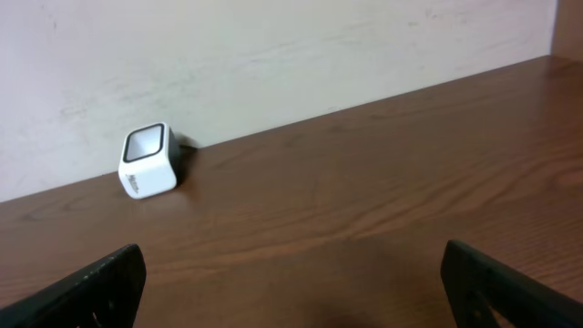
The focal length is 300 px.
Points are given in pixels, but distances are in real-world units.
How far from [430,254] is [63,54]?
642mm

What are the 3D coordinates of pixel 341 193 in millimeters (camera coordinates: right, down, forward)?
(67, 40, 380)

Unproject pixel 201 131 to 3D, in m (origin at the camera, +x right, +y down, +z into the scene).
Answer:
(-0.177, -0.063, 0.601)

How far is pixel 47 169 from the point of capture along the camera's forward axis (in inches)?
24.50

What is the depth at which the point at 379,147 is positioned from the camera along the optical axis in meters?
0.447

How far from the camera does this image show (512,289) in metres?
0.067

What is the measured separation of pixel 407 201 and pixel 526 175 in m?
0.131

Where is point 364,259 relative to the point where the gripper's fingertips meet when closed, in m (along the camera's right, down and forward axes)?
(0.074, 0.059, 0.193)

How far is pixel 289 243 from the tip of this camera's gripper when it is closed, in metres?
0.243

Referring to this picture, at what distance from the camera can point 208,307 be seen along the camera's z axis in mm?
289

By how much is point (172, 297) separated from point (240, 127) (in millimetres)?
362

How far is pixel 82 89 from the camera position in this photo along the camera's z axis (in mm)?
545

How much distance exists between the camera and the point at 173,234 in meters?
0.401

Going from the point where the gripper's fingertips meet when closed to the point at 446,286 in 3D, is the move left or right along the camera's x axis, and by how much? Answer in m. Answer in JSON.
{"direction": "right", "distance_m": 0.051}

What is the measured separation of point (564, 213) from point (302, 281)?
0.825ft

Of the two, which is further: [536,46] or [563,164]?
[536,46]

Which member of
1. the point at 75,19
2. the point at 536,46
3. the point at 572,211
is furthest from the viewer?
the point at 536,46

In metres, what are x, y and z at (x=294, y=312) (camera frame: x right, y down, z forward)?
(0.005, 0.133, 0.261)

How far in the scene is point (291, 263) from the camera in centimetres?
30.7

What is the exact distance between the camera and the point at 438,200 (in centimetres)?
32.5

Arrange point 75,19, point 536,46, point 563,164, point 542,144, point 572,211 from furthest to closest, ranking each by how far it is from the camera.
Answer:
point 536,46, point 75,19, point 542,144, point 563,164, point 572,211

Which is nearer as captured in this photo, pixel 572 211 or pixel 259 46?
pixel 572 211

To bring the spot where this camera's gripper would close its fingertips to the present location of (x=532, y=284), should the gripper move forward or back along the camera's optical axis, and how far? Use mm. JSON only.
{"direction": "back", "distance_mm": 29}

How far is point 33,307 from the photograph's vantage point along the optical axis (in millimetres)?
61

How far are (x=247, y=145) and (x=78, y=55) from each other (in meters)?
0.334

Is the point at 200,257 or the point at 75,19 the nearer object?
the point at 200,257

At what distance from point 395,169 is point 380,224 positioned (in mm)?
104
